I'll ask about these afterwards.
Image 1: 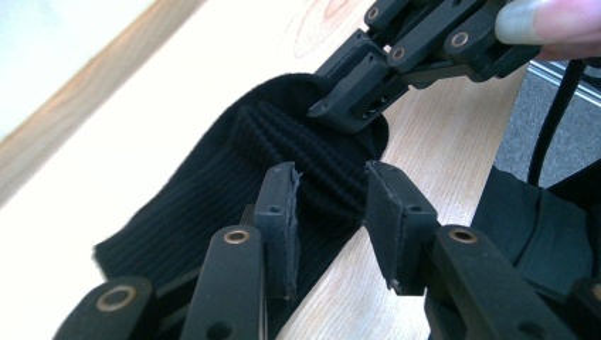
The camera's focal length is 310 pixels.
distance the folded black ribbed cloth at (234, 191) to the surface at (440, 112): 13cm
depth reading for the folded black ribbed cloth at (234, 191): 13cm
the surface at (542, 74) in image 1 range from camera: 98cm
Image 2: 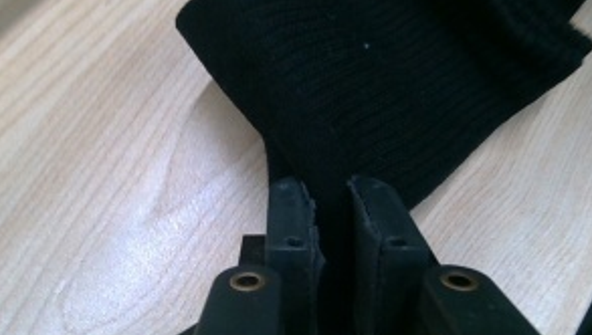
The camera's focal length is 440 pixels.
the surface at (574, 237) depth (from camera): 15cm
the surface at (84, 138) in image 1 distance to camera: 16cm
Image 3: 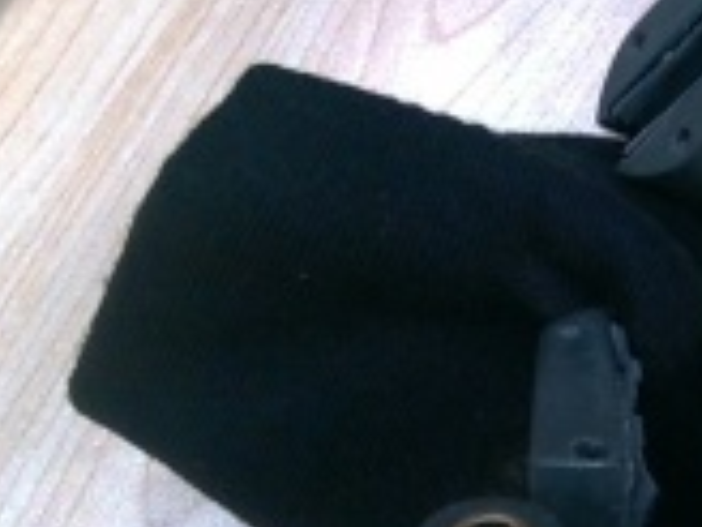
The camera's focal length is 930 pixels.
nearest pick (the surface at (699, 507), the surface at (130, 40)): The surface at (699, 507)
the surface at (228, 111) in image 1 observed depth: 14cm
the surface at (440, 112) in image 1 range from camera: 19cm
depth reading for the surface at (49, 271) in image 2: 13cm
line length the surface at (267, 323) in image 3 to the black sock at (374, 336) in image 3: 1cm
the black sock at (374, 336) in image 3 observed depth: 10cm
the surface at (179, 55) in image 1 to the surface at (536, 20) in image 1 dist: 17cm
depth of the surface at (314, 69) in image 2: 10cm
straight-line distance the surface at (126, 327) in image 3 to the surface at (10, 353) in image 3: 7cm
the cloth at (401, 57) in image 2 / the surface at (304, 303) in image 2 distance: 8cm
